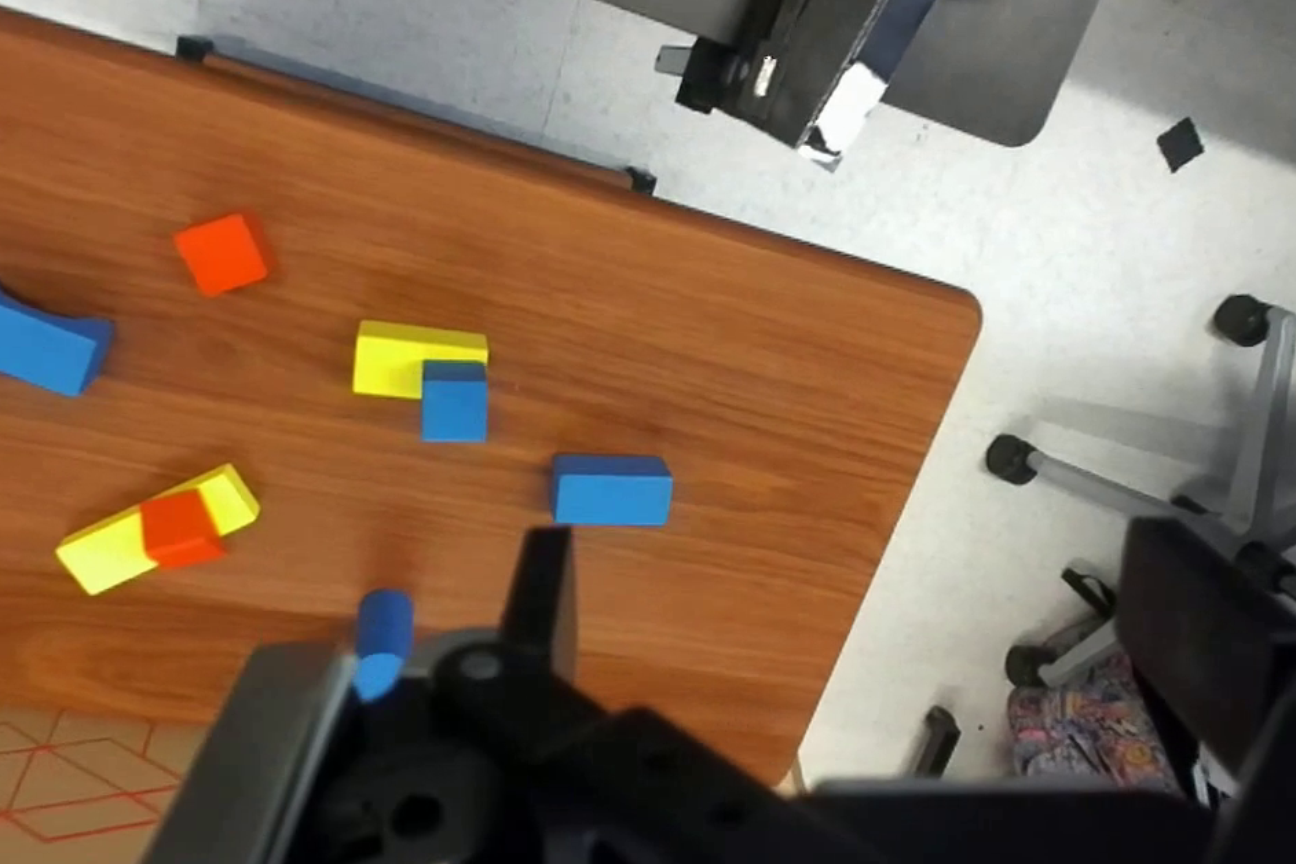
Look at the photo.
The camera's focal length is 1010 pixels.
[request] If the yellow bar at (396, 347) and the blue cube at (610, 489) were packed into a tray keeping their left-to-right order from the photo, which end would the blue cube at (610, 489) go in, left or right?
A. left
B. right
[reply] B.
[request] A curtain drawn sideways across the camera's view hides the blue cube at (610, 489) sooner than the yellow bar. Was it drawn from the left or right?
A. right
B. left
[reply] A.
